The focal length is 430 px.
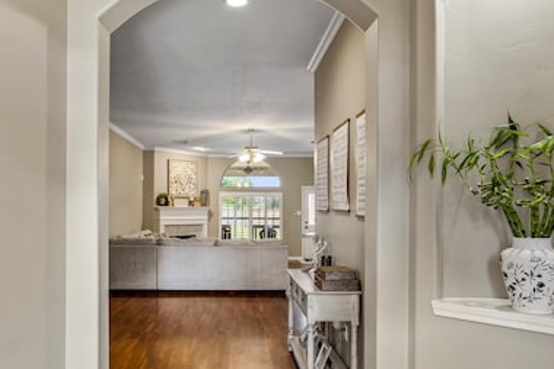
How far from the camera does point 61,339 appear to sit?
1992mm

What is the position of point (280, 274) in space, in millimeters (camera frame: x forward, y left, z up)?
(6673, -38, -1434)

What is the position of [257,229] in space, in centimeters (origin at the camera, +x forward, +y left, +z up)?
(1142, 56, -123)

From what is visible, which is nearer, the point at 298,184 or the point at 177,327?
the point at 177,327

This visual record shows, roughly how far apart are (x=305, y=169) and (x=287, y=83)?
631 centimetres

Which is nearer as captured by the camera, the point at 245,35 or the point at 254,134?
the point at 245,35

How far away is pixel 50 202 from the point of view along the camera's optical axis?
1910 mm

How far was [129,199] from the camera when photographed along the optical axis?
9015mm

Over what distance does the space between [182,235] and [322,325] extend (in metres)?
6.52

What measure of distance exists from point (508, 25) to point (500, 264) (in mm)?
1130

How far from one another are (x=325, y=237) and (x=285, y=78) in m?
2.03

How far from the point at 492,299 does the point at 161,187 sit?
9259 mm

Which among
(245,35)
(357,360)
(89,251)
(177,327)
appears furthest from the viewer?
(177,327)

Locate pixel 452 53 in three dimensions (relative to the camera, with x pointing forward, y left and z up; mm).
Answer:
(2243, -846, 631)

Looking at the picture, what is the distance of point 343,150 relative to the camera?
11.7 ft

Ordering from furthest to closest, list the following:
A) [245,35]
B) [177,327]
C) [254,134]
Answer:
[254,134]
[177,327]
[245,35]

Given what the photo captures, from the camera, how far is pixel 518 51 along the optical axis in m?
2.18

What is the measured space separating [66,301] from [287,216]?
31.4ft

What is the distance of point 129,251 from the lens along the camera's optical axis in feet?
21.5

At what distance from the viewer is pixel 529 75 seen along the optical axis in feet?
7.06

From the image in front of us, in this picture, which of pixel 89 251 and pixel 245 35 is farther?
pixel 245 35

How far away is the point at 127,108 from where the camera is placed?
21.3ft

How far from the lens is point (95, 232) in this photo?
2.10 meters
